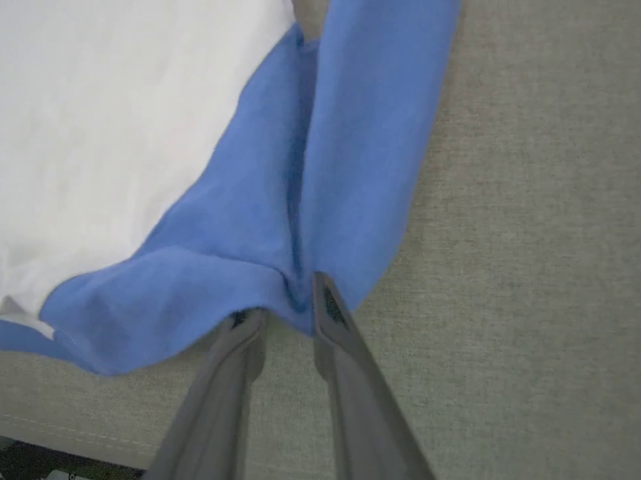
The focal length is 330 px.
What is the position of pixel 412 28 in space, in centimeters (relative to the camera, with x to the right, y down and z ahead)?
(3.7, -8.4, 13.2)

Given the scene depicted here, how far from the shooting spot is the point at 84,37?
0.177 m

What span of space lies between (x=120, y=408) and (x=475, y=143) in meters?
0.191

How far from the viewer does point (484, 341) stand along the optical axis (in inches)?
4.82

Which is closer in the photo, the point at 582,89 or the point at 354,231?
the point at 354,231

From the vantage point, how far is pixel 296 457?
0.128 m

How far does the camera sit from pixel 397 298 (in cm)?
12.8

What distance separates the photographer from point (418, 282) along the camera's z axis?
129mm

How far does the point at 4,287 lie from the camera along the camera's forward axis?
0.429 feet

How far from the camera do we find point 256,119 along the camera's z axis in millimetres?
128

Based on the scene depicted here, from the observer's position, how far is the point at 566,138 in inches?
5.46

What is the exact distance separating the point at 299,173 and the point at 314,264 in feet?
0.123

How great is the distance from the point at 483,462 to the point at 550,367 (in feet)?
0.132

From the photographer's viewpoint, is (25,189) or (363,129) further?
(25,189)

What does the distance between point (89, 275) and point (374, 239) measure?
4.57 inches

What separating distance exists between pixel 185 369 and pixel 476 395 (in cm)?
11.3

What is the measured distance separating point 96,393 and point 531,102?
229 mm

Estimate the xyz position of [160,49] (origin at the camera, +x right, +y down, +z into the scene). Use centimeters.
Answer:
(-8.5, -10.2, 16.6)

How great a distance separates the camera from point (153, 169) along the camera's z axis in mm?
144

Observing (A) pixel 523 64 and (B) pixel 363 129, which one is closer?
(B) pixel 363 129

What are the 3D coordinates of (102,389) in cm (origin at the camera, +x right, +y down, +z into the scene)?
(-9.8, 6.8, 13.8)
